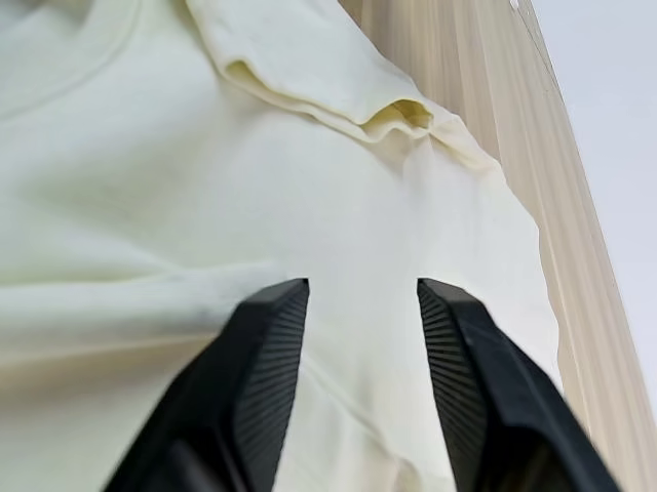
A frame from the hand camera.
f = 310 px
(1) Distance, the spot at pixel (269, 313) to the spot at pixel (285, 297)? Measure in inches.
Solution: 0.3in
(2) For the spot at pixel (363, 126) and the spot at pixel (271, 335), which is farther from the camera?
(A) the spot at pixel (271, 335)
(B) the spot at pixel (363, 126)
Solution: (B) the spot at pixel (363, 126)
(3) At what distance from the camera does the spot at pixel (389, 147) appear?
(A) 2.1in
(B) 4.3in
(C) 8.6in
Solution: (C) 8.6in
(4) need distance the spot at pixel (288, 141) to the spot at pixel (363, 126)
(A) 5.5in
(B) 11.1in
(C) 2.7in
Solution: (C) 2.7in
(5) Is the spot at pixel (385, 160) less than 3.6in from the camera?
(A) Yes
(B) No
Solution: (B) No
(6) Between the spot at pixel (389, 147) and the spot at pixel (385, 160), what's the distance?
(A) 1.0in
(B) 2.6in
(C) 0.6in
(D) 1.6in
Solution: (C) 0.6in
